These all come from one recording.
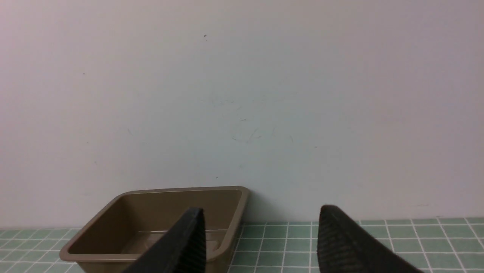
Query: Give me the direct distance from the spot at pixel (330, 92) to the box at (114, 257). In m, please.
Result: About 0.467m.
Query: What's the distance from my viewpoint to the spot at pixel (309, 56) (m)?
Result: About 0.602m.
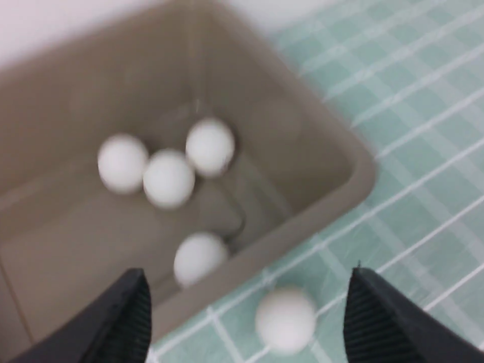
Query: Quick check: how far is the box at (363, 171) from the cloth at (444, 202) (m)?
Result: About 0.125m.
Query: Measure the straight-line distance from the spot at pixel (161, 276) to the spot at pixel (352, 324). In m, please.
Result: About 0.232m.
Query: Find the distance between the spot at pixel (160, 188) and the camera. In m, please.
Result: About 0.334m.
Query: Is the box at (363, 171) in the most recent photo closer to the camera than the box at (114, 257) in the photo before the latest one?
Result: Yes.
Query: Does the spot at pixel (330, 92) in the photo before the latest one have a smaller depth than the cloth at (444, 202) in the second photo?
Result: No.
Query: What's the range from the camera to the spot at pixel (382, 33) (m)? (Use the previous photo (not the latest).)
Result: About 0.568m.
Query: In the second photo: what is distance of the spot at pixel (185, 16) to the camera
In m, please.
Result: About 0.359m.
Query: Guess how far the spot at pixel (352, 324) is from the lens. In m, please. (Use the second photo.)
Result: About 0.112m.
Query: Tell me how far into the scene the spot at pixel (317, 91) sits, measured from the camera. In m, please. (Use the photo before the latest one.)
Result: About 0.624m.
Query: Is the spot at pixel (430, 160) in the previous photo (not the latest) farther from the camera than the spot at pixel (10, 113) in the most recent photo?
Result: Yes.
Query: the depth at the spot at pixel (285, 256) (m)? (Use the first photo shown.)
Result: About 0.639m.
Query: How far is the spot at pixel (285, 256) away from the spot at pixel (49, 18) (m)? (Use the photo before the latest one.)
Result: About 0.637m.
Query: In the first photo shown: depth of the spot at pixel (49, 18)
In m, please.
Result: About 0.660m.
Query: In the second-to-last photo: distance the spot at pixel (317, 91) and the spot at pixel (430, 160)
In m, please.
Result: About 0.246m.
